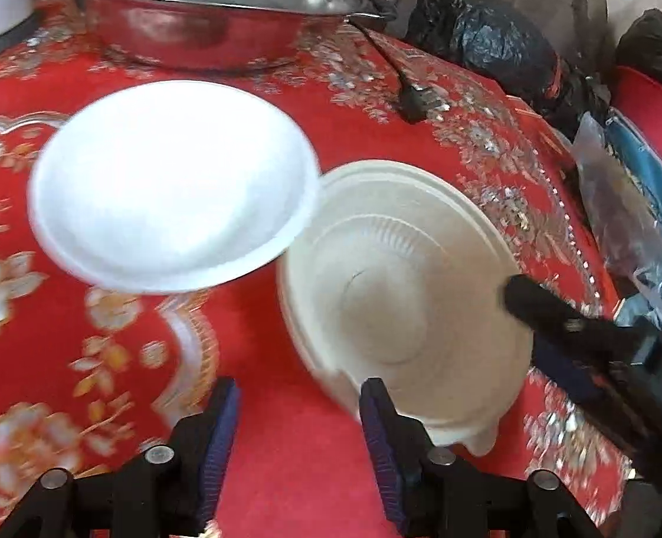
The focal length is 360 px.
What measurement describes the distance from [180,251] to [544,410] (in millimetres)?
277

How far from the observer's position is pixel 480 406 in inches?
6.25

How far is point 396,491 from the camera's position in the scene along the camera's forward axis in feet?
0.227

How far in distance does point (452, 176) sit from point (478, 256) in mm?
132

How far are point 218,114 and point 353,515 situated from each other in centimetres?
22.1

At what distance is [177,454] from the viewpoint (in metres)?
0.070

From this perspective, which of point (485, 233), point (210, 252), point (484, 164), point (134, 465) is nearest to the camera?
point (134, 465)

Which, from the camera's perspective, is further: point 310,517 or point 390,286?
point 390,286

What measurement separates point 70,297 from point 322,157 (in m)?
0.186

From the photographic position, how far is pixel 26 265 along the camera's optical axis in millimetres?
137

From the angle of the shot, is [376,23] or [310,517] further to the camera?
[376,23]

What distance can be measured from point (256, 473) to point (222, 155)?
0.165m

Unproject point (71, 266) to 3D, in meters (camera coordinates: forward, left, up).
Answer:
(0.108, 0.093, 0.003)

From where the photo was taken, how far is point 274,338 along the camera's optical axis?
176 mm

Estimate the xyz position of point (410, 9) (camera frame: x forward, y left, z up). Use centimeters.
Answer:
(67.0, -19.5, 59.8)

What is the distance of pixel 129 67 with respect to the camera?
228mm

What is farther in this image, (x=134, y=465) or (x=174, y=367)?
(x=174, y=367)

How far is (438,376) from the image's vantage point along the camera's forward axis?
190 millimetres

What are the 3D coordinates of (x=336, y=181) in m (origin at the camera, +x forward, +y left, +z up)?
(0.177, -0.003, 0.043)

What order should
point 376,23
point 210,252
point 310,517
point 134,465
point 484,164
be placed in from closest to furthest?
point 134,465 < point 310,517 < point 210,252 < point 484,164 < point 376,23

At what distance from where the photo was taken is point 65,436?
0.113m

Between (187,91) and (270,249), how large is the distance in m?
0.113

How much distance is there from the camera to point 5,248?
0.135m
